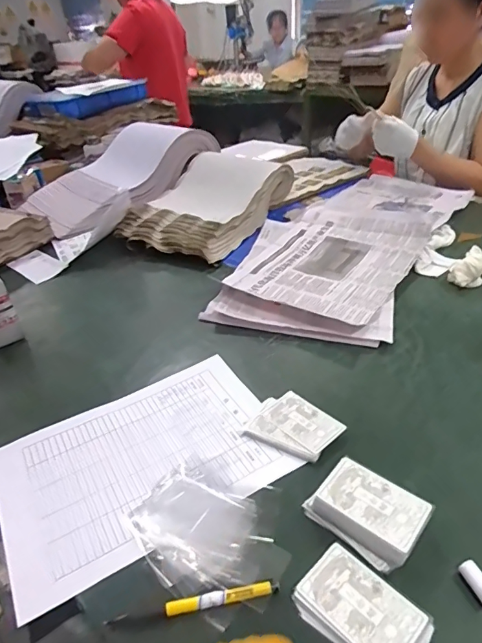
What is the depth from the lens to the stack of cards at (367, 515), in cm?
40.3
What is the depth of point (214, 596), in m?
0.356
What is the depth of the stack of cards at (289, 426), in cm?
50.6
